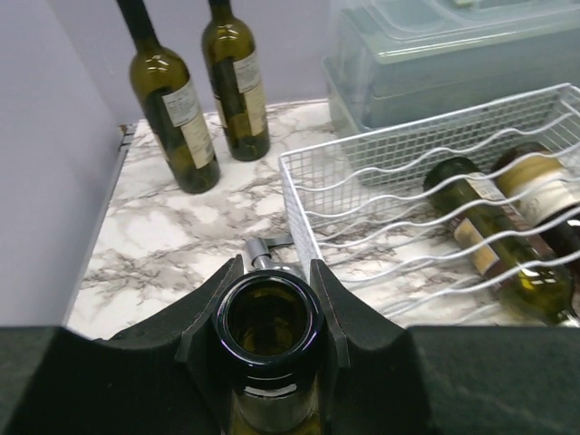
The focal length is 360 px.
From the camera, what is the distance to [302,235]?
37.0 centimetres

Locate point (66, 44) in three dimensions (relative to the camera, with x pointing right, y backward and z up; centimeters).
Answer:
(-37.1, -57.6, 29.0)

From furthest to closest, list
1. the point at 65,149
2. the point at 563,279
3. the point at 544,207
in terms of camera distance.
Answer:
the point at 65,149 > the point at 544,207 > the point at 563,279

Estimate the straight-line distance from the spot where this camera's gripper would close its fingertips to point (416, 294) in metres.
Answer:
0.336

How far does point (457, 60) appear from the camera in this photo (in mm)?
411

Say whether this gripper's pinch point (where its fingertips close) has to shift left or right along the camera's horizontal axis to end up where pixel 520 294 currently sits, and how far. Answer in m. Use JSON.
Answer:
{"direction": "right", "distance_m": 0.244}

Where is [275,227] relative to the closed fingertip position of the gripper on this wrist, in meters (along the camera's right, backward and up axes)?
(-0.018, -0.367, 0.011)

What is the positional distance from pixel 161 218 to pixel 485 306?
457 millimetres

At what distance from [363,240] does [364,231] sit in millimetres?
18

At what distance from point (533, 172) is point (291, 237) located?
318mm

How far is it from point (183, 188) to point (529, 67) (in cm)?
50.4

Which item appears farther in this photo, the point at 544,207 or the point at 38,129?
the point at 38,129

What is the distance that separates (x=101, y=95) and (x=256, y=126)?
13.20 inches

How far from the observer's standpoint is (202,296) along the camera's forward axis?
0.349ft

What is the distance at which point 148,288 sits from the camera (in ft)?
1.541

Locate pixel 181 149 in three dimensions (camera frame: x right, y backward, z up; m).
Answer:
(-0.155, -0.494, 0.100)

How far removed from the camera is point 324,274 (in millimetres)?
125

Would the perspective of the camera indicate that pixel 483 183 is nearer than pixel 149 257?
Yes

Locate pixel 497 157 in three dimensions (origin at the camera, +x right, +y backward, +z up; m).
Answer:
(0.279, -0.479, 0.088)

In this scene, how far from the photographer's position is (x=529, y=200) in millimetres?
431

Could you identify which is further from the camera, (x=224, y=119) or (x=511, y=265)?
(x=224, y=119)

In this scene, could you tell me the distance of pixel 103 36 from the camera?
1.921 ft

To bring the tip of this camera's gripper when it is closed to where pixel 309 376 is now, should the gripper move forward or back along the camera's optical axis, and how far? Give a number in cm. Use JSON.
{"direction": "back", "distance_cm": 11.8}

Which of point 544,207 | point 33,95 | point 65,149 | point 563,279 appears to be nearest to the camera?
point 563,279

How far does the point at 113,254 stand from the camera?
0.508 meters

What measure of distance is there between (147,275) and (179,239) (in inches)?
2.67

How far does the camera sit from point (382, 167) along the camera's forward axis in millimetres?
486
